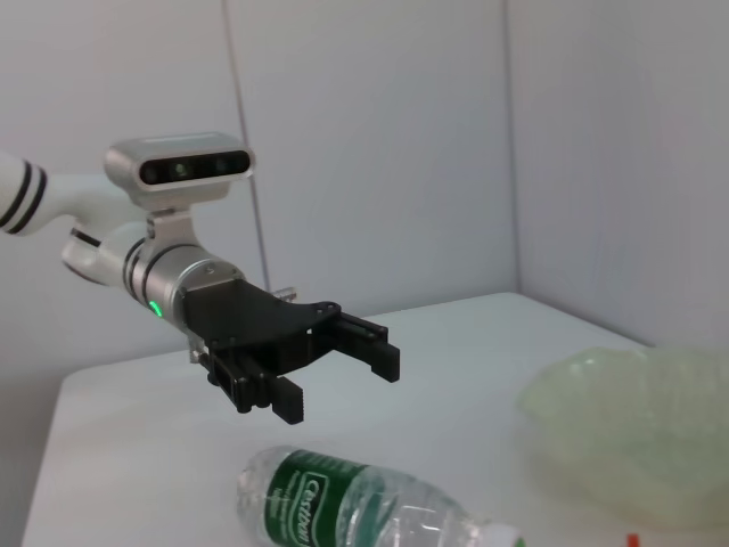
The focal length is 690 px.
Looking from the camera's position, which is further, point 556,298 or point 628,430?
point 556,298

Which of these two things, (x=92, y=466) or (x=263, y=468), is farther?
(x=92, y=466)

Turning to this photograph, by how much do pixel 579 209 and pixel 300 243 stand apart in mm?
352

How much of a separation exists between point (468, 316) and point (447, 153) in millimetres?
222

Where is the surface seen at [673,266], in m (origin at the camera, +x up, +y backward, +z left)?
(0.009, -0.689, -0.299)

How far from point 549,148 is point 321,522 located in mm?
609

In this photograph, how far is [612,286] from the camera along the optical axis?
79.3 cm

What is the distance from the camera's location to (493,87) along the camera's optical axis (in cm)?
92.7

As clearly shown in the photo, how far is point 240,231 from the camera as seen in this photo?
2.873 ft

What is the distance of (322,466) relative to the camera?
41.9 cm

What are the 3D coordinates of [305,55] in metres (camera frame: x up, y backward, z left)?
(0.268, -0.844, 0.081)

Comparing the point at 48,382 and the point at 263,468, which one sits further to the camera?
the point at 48,382

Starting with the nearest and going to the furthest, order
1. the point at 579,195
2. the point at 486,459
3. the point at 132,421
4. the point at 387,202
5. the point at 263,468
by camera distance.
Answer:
the point at 263,468, the point at 486,459, the point at 132,421, the point at 579,195, the point at 387,202

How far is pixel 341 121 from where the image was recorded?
877 millimetres

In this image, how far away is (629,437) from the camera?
54.0cm

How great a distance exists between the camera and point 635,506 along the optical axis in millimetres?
438

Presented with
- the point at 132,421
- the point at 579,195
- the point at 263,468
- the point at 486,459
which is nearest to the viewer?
the point at 263,468

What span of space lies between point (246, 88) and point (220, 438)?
16.98 inches

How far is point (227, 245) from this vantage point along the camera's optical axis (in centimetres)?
87.5

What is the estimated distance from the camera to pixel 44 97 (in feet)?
2.533

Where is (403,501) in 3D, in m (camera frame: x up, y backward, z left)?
(-0.129, -0.393, -0.018)

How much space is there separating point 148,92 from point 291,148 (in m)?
0.177

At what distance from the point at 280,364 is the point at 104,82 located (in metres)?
0.549
